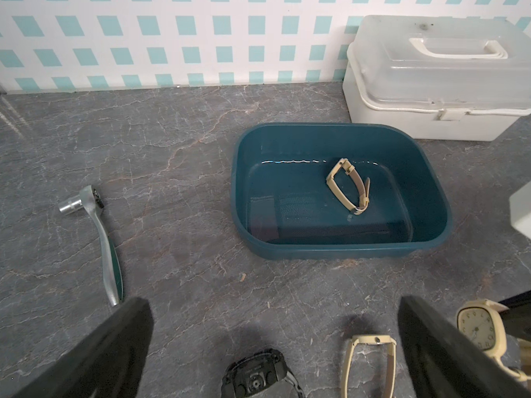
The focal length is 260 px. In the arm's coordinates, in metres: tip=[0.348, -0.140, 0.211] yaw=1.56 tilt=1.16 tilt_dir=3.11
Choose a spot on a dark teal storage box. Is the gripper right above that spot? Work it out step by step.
Dark teal storage box: at (298, 253)
Spot straight below the gripper: (260, 359)
Gap right in the picture ≈ 0.037 m
Gap up in the picture ≈ 0.083 m
Picture right, in the arm's axes = (cos(yaw), sin(yaw)) = (cos(1.56), sin(1.56)) = (0.011, 1.000)
Picture up, in the arm's axes = (-sin(yaw), cos(yaw)) = (-1.000, 0.011)
Move = gap right · picture right + gap up · picture up = 0.037 · (0.011, 1.000) + 0.083 · (-1.000, 0.011) = (-0.083, 0.038) m
Target = tip + move = (0.348, -0.140) + (-0.083, 0.038) = (0.265, -0.102) m
Length of the move = √((-0.083)² + 0.038²) = 0.091 m
Lined up (within 0.02 m)? 0.091 ≥ 0.02, so no
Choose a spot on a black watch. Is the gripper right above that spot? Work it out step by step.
Black watch: at (254, 376)
Spot straight below the gripper: (260, 359)
Gap right in the picture ≈ -0.005 m
Gap up in the picture ≈ -0.011 m
Picture right, in the arm's axes = (cos(yaw), sin(yaw)) = (cos(1.56), sin(1.56)) = (0.011, 1.000)
Picture up, in the arm's axes = (-sin(yaw), cos(yaw)) = (-1.000, 0.011)
Move = gap right · picture right + gap up · picture up = -0.005 · (0.011, 1.000) + (-0.011) · (-1.000, 0.011) = (0.011, -0.005) m
Target = tip + move = (0.348, -0.140) + (0.011, -0.005) = (0.359, -0.145) m
Length of the move = √(0.011² + (-0.005)²) = 0.012 m
Lined up (within 0.02 m)? 0.012 < 0.02, so yes
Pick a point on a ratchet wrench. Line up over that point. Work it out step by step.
Ratchet wrench: at (108, 257)
Spot straight below the gripper: (260, 359)
Gap right in the picture ≈ -0.167 m
Gap up in the picture ≈ 0.087 m
Picture right, in the arm's axes = (cos(yaw), sin(yaw)) = (cos(1.56), sin(1.56)) = (0.011, 1.000)
Picture up, in the arm's axes = (-sin(yaw), cos(yaw)) = (-1.000, 0.011)
Move = gap right · picture right + gap up · picture up = -0.167 · (0.011, 1.000) + 0.087 · (-1.000, 0.011) = (-0.089, -0.166) m
Target = tip + move = (0.348, -0.140) + (-0.089, -0.166) = (0.259, -0.306) m
Length of the move = √((-0.089)² + (-0.166)²) = 0.188 m
Lined up already (within 0.02 m)? 0.188 ≥ 0.02, so no
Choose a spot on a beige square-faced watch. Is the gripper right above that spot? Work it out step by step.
Beige square-faced watch: at (475, 324)
Spot straight below the gripper: (260, 359)
Gap right in the picture ≈ 0.169 m
Gap up in the picture ≈ 0.019 m
Picture right, in the arm's axes = (cos(yaw), sin(yaw)) = (cos(1.56), sin(1.56)) = (0.011, 1.000)
Picture up, in the arm's axes = (-sin(yaw), cos(yaw)) = (-1.000, 0.011)
Move = gap right · picture right + gap up · picture up = 0.169 · (0.011, 1.000) + 0.019 · (-1.000, 0.011) = (-0.017, 0.169) m
Target = tip + move = (0.348, -0.140) + (-0.017, 0.169) = (0.331, 0.029) m
Length of the move = √((-0.017)² + 0.169²) = 0.170 m
Lined up (within 0.02 m)? 0.170 ≥ 0.02, so no
